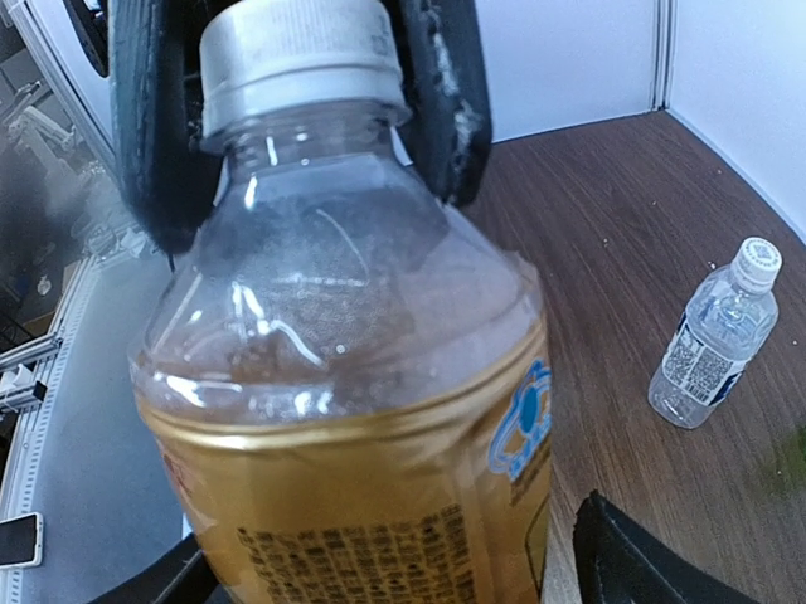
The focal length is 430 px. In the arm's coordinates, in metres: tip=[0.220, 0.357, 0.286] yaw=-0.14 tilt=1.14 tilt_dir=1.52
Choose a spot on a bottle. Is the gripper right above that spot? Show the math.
Bottle: pixel (728, 320)
Going straight down, the gripper lands at: (416, 528)
Gap right in the image ≈ 0.185 m
Gap up in the image ≈ 0.117 m
Image right, in the arm's axes = (cos(yaw), sin(yaw)) = (cos(-0.14), sin(-0.14)) = (0.990, -0.140)
Image up, in the arm's axes = (-sin(yaw), cos(yaw)) = (0.140, 0.990)
Move = gap right × image right + gap up × image up = 0.185 × (0.990, -0.140) + 0.117 × (0.140, 0.990) = (0.200, 0.090) m
Goal = tip + move = (0.220, 0.357) + (0.200, 0.090) = (0.420, 0.447) m
Distance to move = √(0.200² + 0.090²) = 0.219 m
Lined up (within 0.02 m)? 0.219 ≥ 0.02, so no
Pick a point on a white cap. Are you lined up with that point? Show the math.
White cap: pixel (757, 263)
Going straight down, the gripper lands at: (416, 528)
Gap right in the image ≈ 0.195 m
Gap up in the image ≈ 0.123 m
Image right, in the arm's axes = (cos(yaw), sin(yaw)) = (cos(-0.14), sin(-0.14)) = (0.990, -0.140)
Image up, in the arm's axes = (-sin(yaw), cos(yaw)) = (0.140, 0.990)
Move = gap right × image right + gap up × image up = 0.195 × (0.990, -0.140) + 0.123 × (0.140, 0.990) = (0.210, 0.094) m
Goal = tip + move = (0.220, 0.357) + (0.210, 0.094) = (0.430, 0.451) m
Distance to move = √(0.210² + 0.094²) = 0.230 m
Lined up (within 0.02 m)? 0.230 ≥ 0.02, so no
